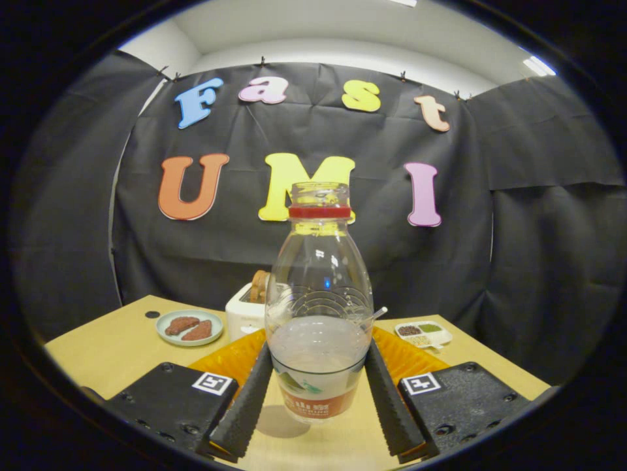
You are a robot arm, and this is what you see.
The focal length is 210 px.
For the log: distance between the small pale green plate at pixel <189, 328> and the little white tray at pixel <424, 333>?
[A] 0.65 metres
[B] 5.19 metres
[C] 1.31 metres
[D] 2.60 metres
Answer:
[A]
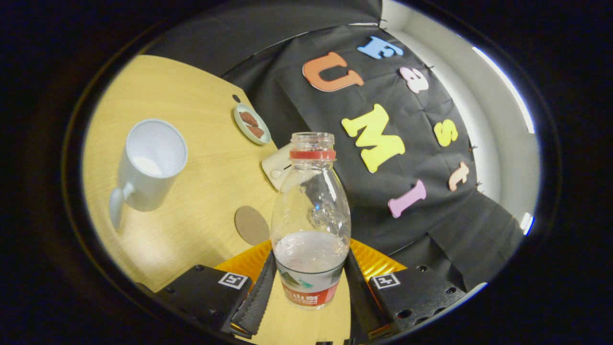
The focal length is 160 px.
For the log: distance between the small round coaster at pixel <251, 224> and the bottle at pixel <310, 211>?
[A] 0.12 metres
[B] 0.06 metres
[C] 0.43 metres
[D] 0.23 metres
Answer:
[D]
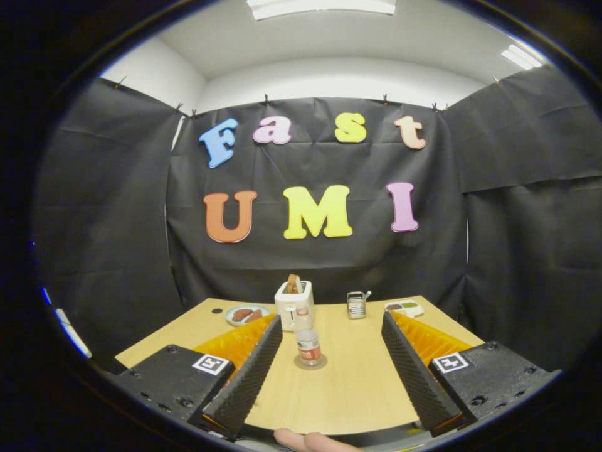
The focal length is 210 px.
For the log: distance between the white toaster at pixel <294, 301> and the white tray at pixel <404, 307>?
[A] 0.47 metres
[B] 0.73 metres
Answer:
[A]
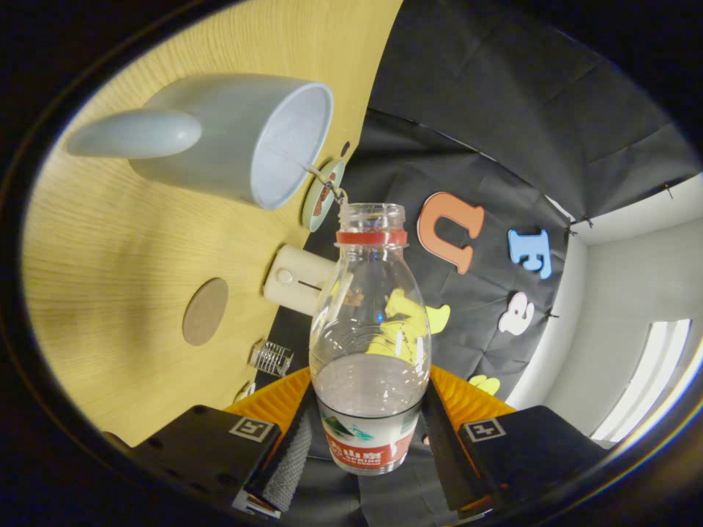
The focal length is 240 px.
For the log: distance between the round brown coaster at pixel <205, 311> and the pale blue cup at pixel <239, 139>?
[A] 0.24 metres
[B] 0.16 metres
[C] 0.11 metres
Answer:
[A]
